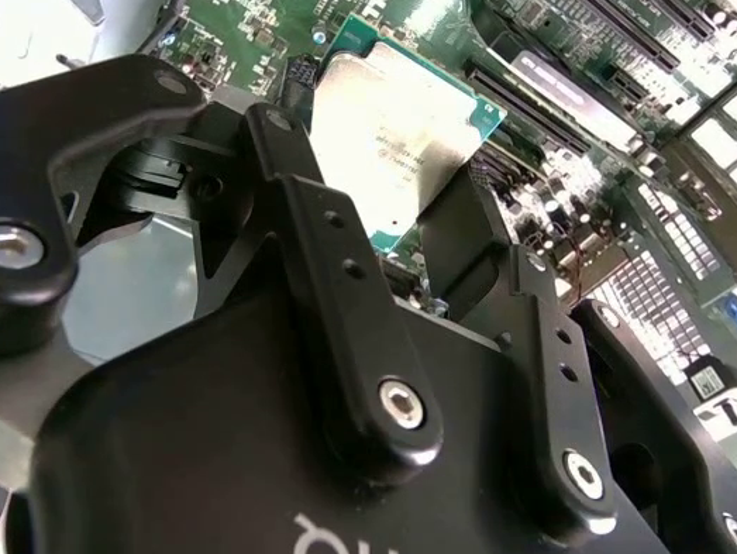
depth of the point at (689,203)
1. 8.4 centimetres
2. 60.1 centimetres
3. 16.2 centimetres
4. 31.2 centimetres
4
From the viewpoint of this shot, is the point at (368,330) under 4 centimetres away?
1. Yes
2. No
2
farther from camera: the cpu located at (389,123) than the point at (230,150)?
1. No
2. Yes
2
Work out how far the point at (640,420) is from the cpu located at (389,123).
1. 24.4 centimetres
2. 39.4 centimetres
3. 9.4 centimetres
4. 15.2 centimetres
3
